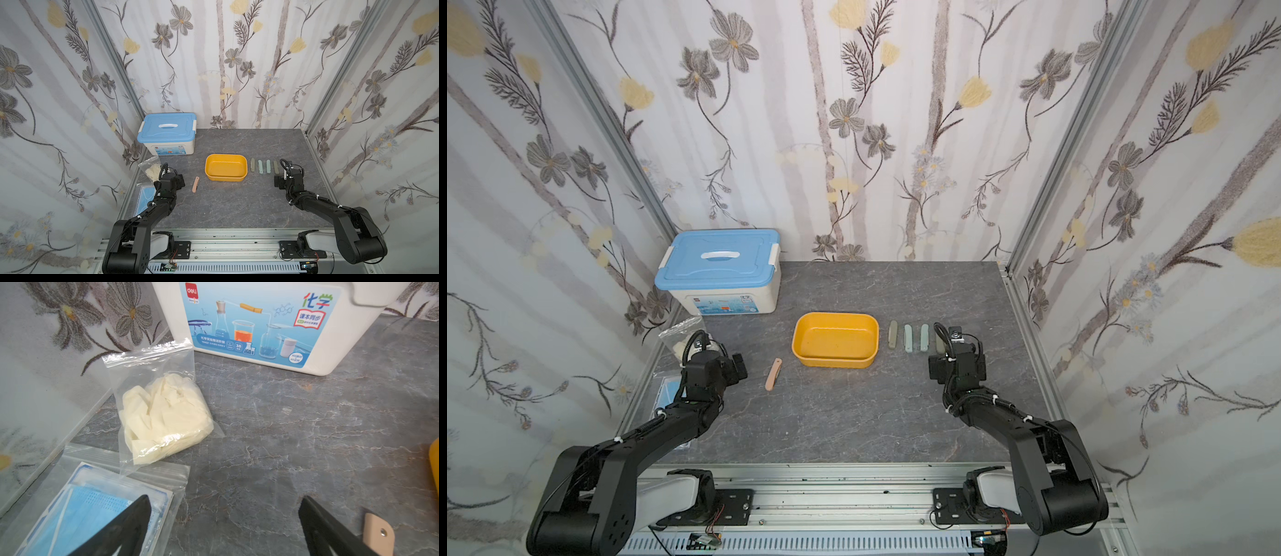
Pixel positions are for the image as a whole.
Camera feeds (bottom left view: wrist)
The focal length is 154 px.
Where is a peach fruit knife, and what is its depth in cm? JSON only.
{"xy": [378, 533], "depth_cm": 14.4}
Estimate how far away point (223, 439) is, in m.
0.20
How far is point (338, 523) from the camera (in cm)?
6.9
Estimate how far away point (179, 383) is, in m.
0.20
